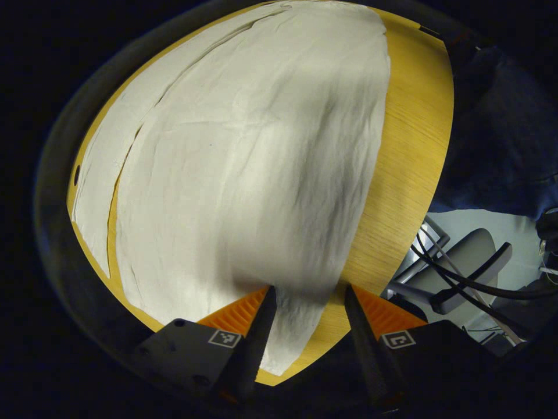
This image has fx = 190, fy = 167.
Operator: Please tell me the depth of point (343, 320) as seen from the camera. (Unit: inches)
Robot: around 5 in
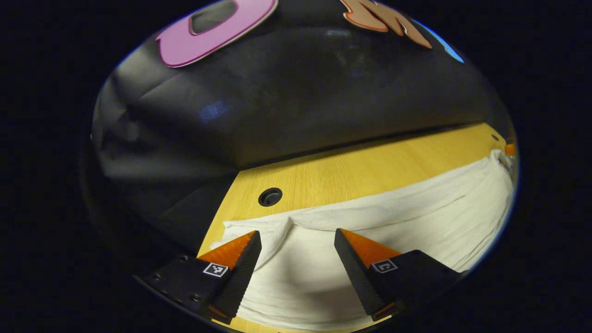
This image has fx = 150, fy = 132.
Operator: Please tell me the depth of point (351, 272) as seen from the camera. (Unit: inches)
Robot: around 3 in
